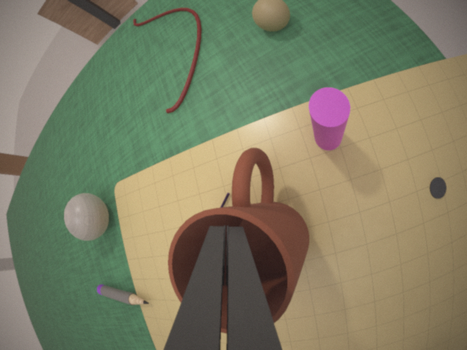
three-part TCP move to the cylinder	Right by 0.058 m, then up by 0.055 m, then forward by 0.032 m.
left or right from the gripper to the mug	Right.
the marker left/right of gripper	Left.
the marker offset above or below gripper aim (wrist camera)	Down by 0.181 m.
